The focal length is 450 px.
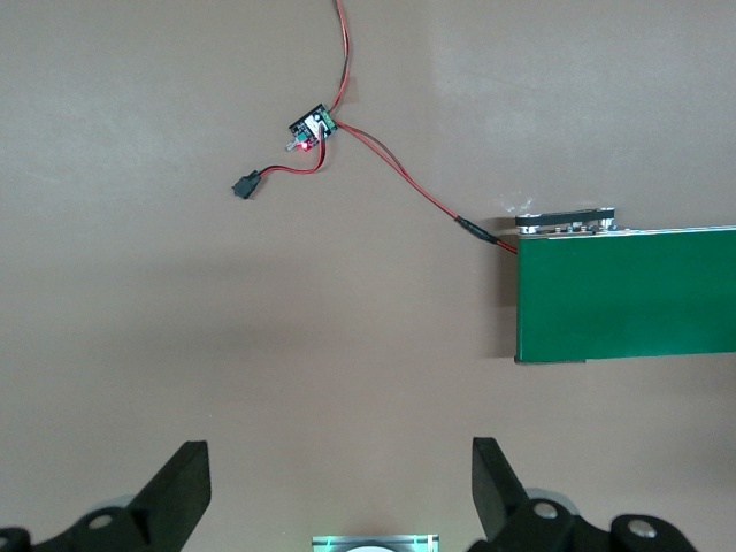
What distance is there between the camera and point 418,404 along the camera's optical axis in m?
0.627

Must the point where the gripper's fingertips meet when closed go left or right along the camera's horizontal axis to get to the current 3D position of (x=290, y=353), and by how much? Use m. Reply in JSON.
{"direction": "left", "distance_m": 0.101}

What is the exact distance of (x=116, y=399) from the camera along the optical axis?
0.638m

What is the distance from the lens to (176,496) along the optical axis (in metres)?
0.124

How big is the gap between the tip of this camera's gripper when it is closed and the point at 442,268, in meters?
0.435

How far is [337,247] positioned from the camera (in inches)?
22.73

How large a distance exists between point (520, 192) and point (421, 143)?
138 millimetres

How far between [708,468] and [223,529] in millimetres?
728

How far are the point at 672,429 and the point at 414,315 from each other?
1.329 feet

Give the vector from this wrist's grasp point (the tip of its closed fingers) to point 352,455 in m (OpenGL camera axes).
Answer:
(-0.018, -0.193, -0.485)

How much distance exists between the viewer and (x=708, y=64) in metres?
0.513

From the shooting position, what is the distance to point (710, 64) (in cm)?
51.3

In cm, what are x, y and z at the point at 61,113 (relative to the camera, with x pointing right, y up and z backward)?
(-38.2, 20.7, -54.4)

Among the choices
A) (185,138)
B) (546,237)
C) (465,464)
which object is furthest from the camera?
(465,464)

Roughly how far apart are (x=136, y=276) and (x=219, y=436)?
256 millimetres

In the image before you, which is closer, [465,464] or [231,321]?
[231,321]

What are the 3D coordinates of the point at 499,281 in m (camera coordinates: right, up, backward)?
(0.167, 0.000, -0.582)

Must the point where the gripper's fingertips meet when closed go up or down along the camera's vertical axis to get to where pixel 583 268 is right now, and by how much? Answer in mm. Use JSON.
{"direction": "up", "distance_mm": 77}

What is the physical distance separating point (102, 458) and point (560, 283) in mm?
689

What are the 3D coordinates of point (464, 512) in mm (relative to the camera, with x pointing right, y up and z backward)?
(139, -349, -668)

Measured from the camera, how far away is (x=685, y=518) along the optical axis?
0.661 meters

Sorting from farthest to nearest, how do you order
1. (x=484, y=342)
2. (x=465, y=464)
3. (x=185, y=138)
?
(x=465, y=464)
(x=484, y=342)
(x=185, y=138)

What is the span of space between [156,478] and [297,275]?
47.0 centimetres

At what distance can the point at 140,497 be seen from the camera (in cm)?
11.6

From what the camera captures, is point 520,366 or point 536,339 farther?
point 520,366

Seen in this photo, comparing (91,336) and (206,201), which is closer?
(206,201)

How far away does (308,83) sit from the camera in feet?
1.738
